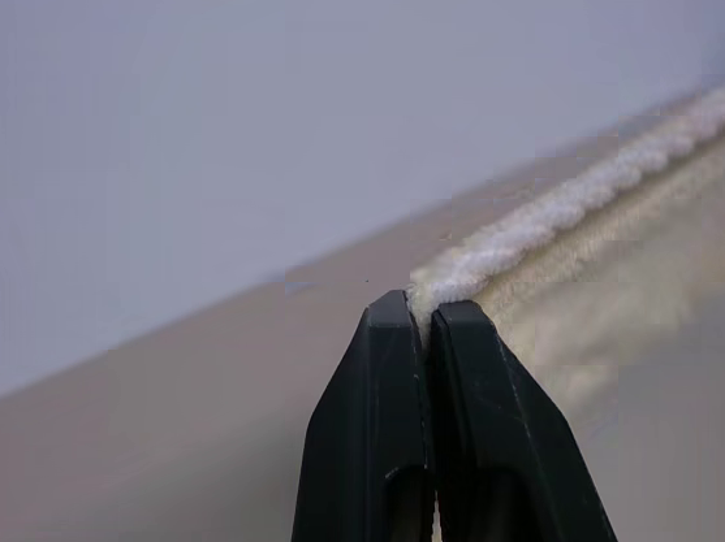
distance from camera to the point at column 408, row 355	7.2 cm
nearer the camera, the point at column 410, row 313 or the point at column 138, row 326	The point at column 410, row 313
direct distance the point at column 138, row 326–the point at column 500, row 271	55.4 cm
